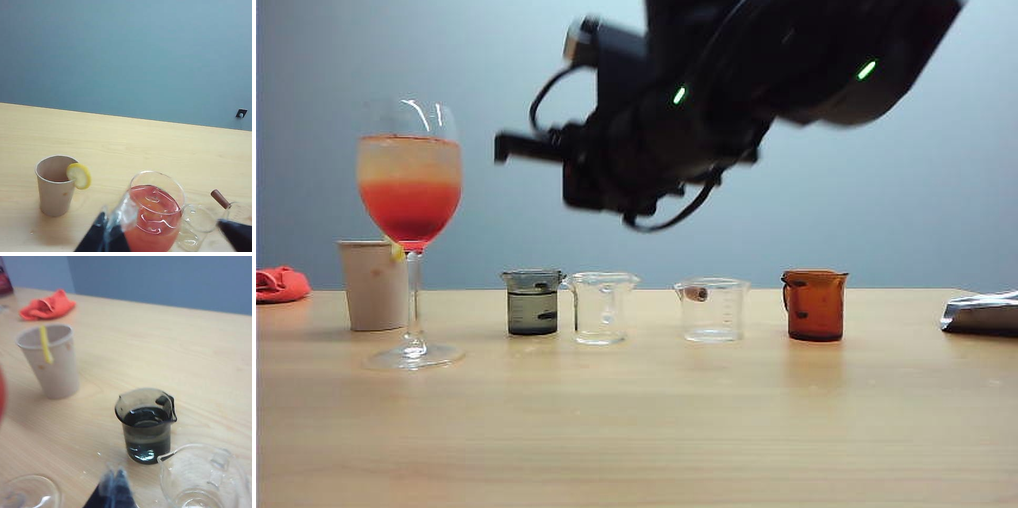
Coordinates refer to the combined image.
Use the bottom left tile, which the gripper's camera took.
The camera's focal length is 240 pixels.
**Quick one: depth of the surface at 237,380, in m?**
0.351

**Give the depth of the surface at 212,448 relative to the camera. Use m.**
0.258

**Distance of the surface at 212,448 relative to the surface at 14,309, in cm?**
73.4

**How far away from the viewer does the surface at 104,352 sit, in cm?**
47.0

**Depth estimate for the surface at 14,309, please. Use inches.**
30.1

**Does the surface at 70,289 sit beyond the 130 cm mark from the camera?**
yes

